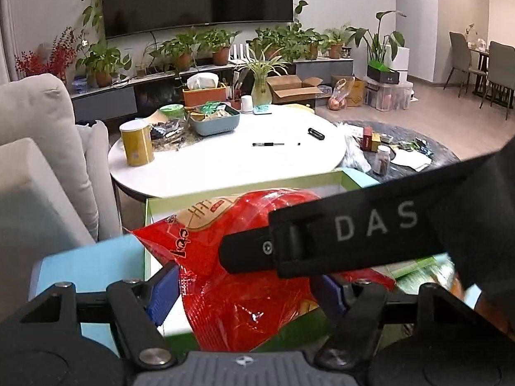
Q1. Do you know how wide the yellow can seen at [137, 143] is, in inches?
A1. 3.1

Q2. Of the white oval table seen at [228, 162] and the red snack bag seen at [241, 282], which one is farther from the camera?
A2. white oval table

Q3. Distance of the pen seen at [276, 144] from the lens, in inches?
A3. 35.8

